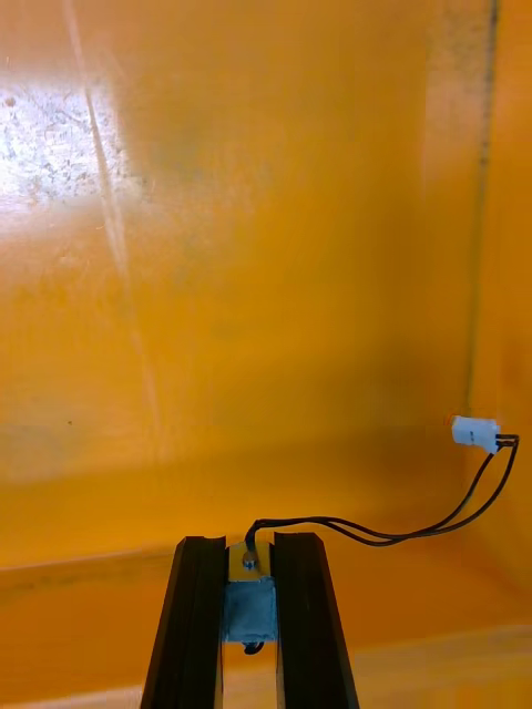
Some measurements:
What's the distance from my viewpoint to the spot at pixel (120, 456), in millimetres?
207 mm
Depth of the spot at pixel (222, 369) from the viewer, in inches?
7.7 in
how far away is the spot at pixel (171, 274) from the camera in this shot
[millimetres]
180 mm
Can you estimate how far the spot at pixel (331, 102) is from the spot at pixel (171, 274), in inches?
3.6 in
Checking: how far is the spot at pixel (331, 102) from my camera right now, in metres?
0.164 m
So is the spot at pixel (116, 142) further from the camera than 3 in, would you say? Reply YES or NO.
YES
